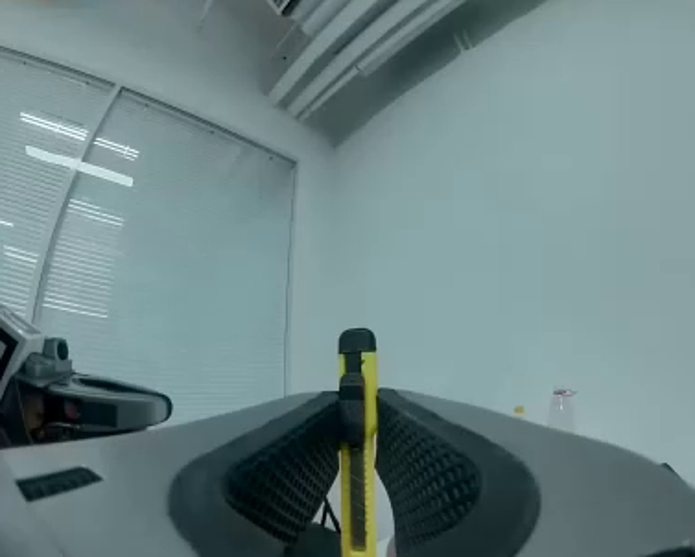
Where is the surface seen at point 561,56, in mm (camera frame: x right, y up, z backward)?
(873, 902, -748)

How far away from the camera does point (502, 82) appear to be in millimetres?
959

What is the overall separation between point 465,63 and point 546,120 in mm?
612

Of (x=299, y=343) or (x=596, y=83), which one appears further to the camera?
(x=299, y=343)

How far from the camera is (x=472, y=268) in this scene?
1.005 metres

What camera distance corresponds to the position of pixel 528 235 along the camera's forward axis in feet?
2.807

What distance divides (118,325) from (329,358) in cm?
101.5

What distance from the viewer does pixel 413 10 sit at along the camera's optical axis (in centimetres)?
98.8

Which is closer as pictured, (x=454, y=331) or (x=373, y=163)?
(x=454, y=331)

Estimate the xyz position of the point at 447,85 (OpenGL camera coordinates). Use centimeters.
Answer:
(50.9, 99.6, -119.3)

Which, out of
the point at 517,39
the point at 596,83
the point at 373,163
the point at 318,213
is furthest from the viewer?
the point at 318,213

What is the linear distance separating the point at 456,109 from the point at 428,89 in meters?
0.283

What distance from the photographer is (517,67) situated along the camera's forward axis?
90.4 centimetres

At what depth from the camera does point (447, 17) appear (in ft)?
4.052

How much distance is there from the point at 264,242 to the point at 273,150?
58.8cm

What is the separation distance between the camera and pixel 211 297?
121.3 cm

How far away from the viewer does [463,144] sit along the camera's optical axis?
109.5 centimetres
